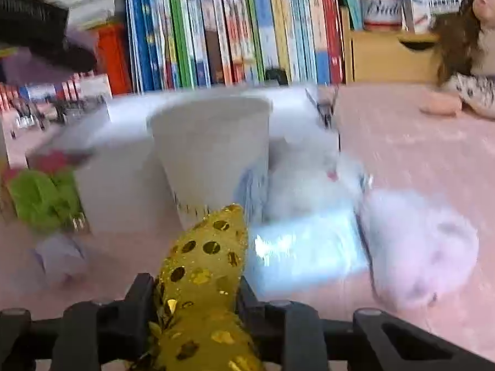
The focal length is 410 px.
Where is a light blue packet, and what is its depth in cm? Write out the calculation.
Position in the image: (310, 247)
Edges: (295, 217), (311, 286)
Size in pixels = sqrt((311 - 295)^2 + (286 - 217)^2) = 71 px
Actual size ≈ 3.9 cm
Depth = focal length * actual size / size in pixels = 410 * 3.9 / 71 = 22.5 cm
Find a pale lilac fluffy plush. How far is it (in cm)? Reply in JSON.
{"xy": [423, 247], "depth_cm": 17.7}
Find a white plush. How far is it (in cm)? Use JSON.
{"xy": [310, 175], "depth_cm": 25.1}
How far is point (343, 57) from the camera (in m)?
0.613
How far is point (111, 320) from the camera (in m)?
0.094
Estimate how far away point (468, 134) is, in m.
0.373
